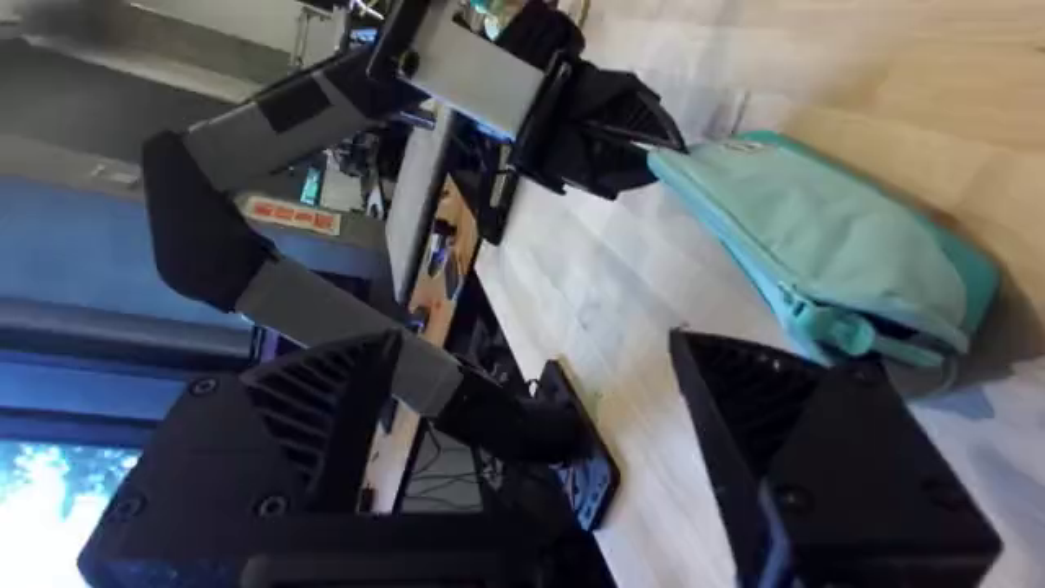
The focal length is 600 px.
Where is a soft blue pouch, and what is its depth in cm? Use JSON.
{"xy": [872, 283], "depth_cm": 24.5}
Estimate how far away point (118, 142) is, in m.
5.227
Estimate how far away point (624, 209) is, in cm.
61.5
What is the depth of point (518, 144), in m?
0.466
